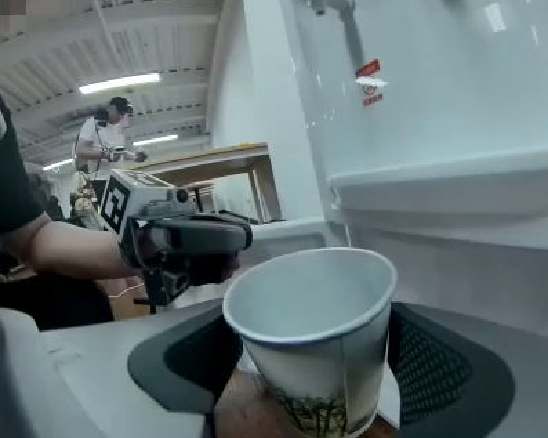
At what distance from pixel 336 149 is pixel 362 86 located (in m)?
0.085

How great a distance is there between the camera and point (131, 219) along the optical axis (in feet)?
0.696

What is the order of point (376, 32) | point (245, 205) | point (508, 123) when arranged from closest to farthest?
point (508, 123) → point (376, 32) → point (245, 205)

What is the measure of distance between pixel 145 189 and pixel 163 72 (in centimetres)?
440.1

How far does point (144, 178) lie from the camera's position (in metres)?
0.258

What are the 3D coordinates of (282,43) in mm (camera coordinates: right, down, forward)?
(2, -617, 603)

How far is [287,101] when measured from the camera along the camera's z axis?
0.668 m

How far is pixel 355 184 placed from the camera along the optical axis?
0.169 meters

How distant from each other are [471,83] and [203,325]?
0.215 metres

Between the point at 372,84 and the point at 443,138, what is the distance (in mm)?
101

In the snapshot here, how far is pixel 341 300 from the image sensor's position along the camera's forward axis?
0.322ft

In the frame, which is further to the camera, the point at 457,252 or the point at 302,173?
the point at 302,173

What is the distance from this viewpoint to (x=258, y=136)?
5.642ft

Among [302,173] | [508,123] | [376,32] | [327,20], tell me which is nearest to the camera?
[508,123]

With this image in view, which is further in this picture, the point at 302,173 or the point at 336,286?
the point at 302,173

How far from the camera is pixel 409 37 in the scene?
12.2 cm

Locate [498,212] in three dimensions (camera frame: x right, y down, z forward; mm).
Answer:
(131, -1, 80)

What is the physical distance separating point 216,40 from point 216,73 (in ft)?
2.272

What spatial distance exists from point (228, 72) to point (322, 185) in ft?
8.856

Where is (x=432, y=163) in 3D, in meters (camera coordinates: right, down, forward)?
(0.092, -0.032, 0.097)

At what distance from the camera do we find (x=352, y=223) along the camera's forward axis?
0.232 m

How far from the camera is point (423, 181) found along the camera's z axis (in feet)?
0.349

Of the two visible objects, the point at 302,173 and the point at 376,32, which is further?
the point at 302,173
